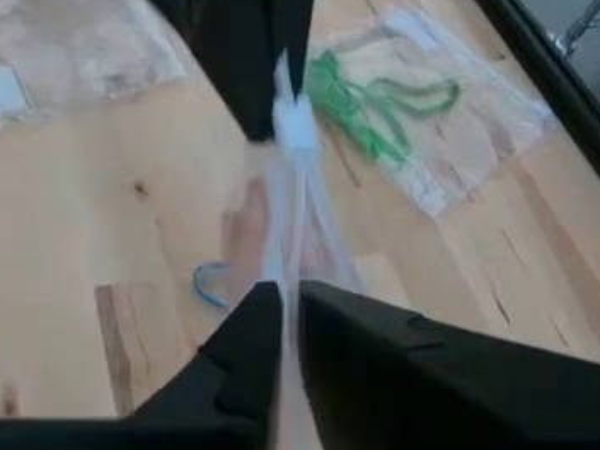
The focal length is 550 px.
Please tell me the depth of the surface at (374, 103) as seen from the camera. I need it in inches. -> 16.1 in
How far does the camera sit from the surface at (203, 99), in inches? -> 15.0 in
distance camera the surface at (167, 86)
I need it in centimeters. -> 38.0 cm
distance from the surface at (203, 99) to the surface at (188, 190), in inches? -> 3.0 in
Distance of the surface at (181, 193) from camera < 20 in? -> yes
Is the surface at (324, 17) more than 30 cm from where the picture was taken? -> yes
